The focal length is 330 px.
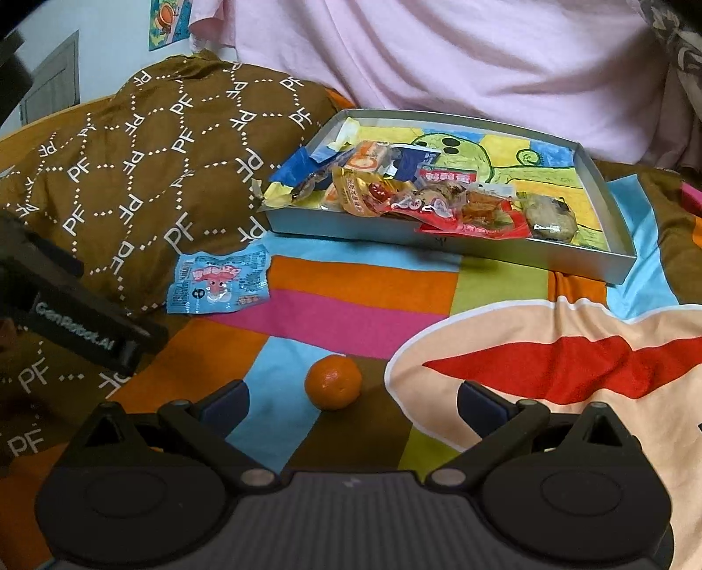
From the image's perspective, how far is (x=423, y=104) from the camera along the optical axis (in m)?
0.404

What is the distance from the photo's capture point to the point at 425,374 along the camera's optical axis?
8.68 inches

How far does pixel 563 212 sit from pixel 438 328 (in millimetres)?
152

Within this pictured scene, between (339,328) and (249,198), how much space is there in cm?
17.1

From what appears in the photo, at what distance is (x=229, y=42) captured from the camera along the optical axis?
47.0cm

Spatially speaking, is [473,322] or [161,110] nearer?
[473,322]

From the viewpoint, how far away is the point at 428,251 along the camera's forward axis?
0.885 ft

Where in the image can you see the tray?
[439, 241]

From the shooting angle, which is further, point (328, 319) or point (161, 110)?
point (161, 110)

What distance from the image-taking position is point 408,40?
1.193 ft

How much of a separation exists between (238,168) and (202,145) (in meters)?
0.066

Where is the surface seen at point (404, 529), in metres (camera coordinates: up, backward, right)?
(-0.036, -0.043, 0.008)

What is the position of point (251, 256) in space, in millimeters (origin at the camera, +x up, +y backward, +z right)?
(43, -274, -90)

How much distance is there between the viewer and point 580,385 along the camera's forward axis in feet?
0.602

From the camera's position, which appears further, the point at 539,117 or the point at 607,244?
the point at 539,117

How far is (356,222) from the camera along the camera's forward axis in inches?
10.78

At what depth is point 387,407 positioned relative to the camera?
20.3 centimetres

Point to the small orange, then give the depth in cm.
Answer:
(334,382), 19.9 cm

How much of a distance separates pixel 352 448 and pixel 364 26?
55.5cm

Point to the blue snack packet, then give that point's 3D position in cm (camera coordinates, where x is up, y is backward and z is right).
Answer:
(218,285), at (1.6, -25.0, -11.0)
